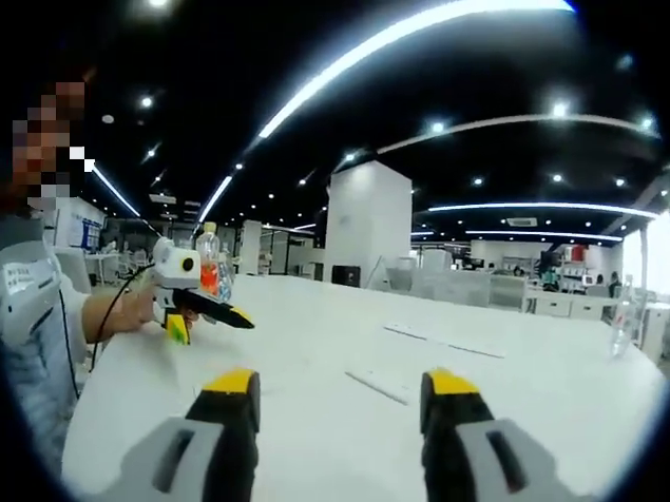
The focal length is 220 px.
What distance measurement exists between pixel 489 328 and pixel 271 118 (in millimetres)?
2635

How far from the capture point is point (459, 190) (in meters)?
3.88

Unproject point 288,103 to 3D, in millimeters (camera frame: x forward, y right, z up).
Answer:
(1888, -473, 1518)

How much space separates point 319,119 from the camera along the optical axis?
2.55 metres

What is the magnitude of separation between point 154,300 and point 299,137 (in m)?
3.22

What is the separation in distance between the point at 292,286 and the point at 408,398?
3.427 ft

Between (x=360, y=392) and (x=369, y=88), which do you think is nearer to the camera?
(x=360, y=392)

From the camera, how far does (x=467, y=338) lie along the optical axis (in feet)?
1.38

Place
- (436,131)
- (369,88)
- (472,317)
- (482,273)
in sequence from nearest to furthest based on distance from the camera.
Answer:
1. (472,317)
2. (482,273)
3. (369,88)
4. (436,131)

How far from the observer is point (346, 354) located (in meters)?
0.34

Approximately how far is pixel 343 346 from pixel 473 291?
3.101 feet

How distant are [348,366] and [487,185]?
447.1cm

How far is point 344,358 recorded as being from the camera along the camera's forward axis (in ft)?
1.06

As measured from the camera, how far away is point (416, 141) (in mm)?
2622

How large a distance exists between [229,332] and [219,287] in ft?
0.76

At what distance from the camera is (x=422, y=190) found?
421.7 centimetres

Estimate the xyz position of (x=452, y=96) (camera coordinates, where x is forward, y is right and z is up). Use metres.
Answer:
(1.746, 1.254, 1.720)

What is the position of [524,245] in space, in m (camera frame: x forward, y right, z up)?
(4.356, 5.059, 0.271)

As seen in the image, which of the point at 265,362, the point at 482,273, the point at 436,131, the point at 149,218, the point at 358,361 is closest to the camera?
the point at 265,362

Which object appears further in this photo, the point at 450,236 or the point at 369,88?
the point at 450,236

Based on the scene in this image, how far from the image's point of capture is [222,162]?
11.456ft

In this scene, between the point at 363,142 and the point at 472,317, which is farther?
the point at 363,142

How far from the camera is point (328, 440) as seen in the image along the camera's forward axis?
137 millimetres
